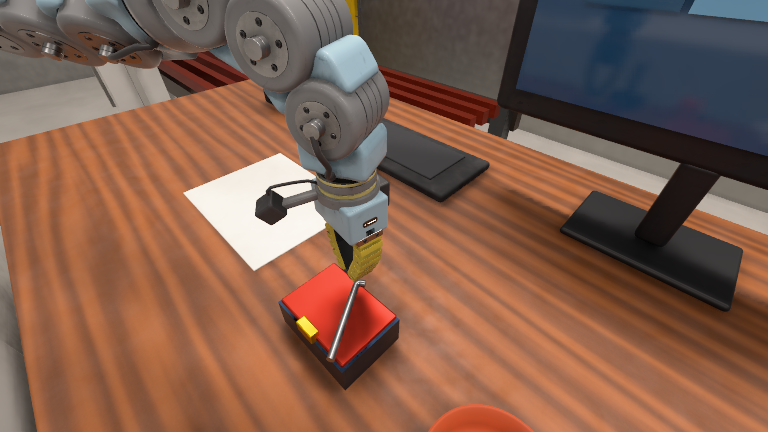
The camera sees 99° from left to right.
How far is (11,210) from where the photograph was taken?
0.692m

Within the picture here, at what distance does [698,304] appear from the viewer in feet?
1.691

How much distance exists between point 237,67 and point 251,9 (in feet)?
0.188

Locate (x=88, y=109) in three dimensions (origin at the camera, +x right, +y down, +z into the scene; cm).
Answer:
(-266.8, -96.2, 295.8)

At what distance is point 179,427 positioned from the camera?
0.387 metres

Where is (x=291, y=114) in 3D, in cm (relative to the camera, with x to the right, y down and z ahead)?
(-7.6, -8.4, 27.1)

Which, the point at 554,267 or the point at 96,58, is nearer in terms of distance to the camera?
the point at 96,58

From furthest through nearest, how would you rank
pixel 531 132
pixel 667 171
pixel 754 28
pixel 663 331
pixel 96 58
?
pixel 531 132
pixel 667 171
pixel 663 331
pixel 754 28
pixel 96 58

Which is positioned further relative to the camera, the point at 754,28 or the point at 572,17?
the point at 572,17

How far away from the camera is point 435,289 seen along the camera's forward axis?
0.537m

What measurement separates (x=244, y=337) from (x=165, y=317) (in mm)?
135

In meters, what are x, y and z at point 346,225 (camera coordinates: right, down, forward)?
(-0.038, 0.010, 0.332)

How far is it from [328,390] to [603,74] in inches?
24.35

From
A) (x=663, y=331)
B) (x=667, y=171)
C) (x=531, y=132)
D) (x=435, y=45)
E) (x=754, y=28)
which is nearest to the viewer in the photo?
(x=754, y=28)

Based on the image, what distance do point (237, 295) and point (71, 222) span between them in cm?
43.4

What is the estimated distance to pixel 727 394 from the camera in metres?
0.414

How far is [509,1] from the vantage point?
2274 mm

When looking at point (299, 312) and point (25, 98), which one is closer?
point (299, 312)

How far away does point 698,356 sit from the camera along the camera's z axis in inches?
17.79

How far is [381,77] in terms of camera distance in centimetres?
30.0

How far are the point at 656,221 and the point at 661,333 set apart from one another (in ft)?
0.643

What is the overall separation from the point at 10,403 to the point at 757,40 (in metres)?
1.376

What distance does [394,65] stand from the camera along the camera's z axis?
3.264m
